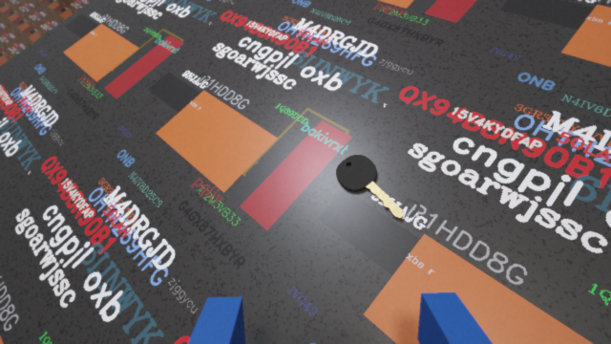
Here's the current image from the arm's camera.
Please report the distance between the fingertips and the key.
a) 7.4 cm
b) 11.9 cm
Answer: b
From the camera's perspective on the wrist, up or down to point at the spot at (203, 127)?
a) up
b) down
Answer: a
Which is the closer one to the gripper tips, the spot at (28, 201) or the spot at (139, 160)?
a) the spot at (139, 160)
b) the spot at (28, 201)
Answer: a
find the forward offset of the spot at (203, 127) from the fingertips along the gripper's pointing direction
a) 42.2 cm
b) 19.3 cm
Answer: b
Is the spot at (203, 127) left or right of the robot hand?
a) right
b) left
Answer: b
